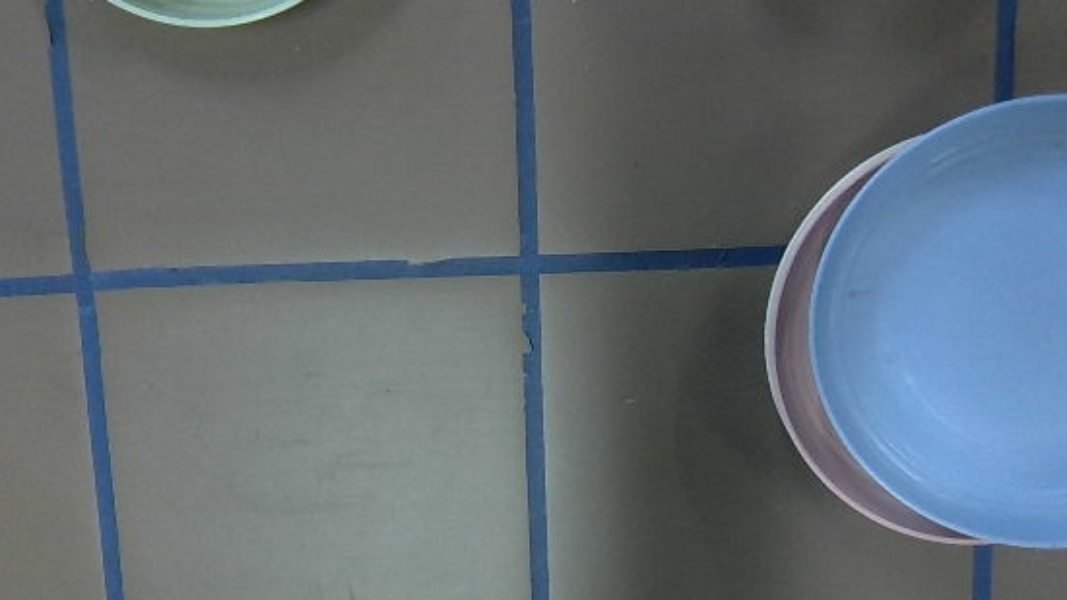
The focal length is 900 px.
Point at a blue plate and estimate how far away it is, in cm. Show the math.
Position in the image: (988, 325)
Edge pixels: (986, 109), (986, 540)
Apparent size = 540 - 109 = 431 px
Physical size ≈ 19.3 cm
Distance from the camera = focal length × physical size / apparent size = 900 × 19.3 / 431 = 40.3 cm
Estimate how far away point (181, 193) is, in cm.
47.9
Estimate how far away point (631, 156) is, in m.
0.466
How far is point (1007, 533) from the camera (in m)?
0.417
